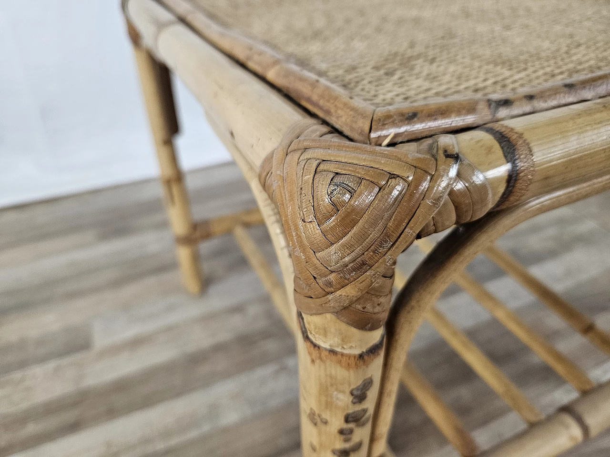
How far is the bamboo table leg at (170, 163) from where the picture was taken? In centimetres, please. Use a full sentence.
The distance from the camera to the bamboo table leg at (170, 163) is 80.5 centimetres.
